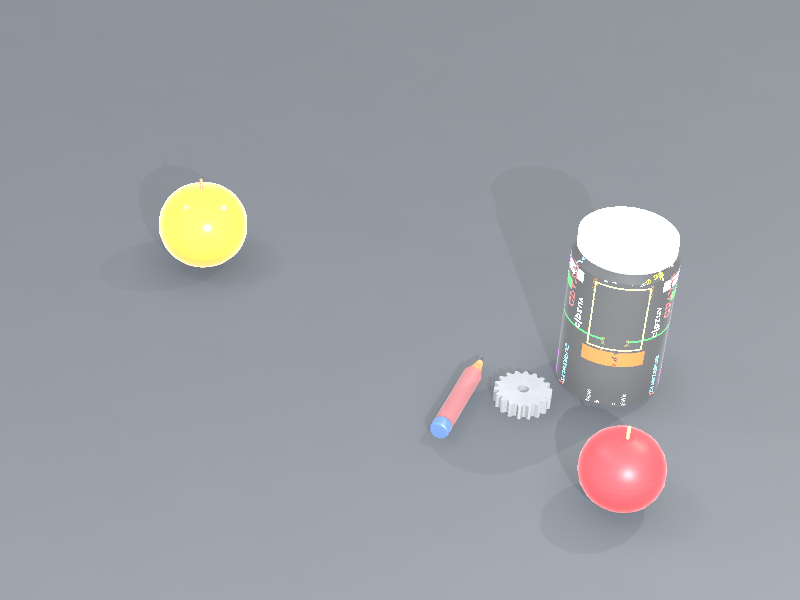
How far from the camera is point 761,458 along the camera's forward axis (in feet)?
3.329

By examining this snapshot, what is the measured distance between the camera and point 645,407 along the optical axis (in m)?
1.059

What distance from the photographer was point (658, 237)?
1.001 m

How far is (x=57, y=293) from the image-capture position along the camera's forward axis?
1.154 metres

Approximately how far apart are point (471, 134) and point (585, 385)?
0.443 m

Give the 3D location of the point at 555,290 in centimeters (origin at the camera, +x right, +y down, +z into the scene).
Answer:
(13.5, -0.8, 118.6)

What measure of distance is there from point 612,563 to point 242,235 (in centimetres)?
44.5

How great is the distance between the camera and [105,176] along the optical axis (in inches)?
51.81

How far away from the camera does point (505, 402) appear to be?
1.042 meters

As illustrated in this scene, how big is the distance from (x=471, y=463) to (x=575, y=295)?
0.483ft

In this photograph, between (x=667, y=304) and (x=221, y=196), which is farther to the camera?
(x=221, y=196)

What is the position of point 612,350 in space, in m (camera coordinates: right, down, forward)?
(0.159, 0.038, 1.019)

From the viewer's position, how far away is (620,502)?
933 millimetres

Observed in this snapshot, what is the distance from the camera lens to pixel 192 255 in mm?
1161

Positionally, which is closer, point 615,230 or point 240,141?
point 615,230

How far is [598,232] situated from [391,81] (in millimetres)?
563
